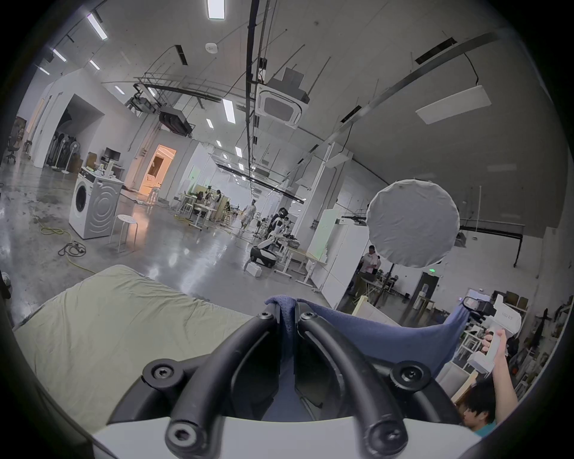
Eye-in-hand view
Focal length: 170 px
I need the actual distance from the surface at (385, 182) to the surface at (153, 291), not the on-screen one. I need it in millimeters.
8619 millimeters
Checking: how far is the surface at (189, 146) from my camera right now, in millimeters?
5738 millimeters
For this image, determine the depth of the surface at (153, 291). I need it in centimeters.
81.2 centimeters
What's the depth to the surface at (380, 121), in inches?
151.7 inches
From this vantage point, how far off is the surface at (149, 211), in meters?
4.111 meters
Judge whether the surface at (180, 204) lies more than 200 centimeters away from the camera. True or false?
true
